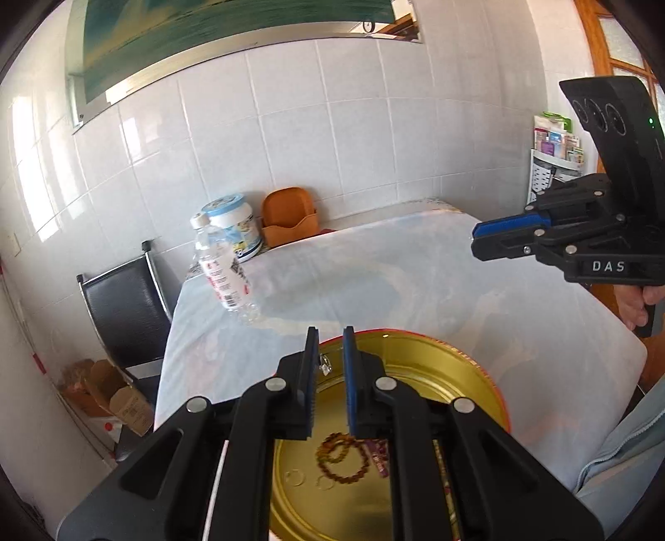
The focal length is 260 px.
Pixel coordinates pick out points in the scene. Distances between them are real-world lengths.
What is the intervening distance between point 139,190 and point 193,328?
1.512ft

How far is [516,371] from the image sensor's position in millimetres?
279

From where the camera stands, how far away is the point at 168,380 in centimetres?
36.2

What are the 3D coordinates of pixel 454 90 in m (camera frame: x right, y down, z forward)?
(0.457, -0.663, 0.671)

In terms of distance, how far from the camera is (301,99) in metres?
0.591

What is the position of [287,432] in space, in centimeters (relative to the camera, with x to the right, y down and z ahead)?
(-1.3, 4.9, 6.7)

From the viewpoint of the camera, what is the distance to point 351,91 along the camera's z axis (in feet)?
2.006

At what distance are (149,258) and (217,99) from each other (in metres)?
0.508

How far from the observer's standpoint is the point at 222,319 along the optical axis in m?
0.485

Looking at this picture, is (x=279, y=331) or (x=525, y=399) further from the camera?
(x=279, y=331)

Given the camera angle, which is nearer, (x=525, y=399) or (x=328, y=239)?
(x=525, y=399)

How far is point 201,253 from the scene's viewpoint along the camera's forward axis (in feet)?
1.194

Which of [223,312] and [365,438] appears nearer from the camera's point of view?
[365,438]

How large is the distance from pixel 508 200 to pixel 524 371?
3.572 ft

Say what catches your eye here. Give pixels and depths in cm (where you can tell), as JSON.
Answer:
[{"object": "small silver earring", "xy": [324, 366]}, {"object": "brown bead bracelet", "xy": [343, 458]}, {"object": "round tin", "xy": [466, 375], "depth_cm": 25.0}]

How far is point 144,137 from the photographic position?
497mm

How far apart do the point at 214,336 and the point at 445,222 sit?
2.175ft

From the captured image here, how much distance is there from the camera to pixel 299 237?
709mm
